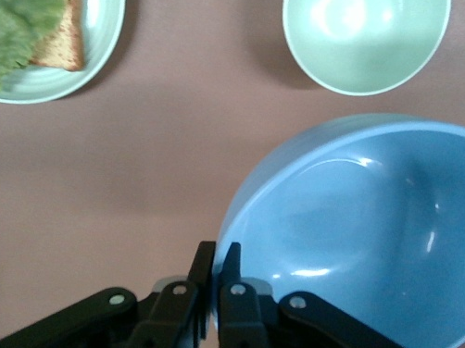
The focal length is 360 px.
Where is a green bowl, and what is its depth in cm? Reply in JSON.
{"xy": [366, 1], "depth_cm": 32.3}
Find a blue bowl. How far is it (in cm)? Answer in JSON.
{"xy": [395, 217], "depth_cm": 18.3}
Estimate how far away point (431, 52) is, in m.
0.29
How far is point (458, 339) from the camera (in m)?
0.16
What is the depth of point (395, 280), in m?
0.18
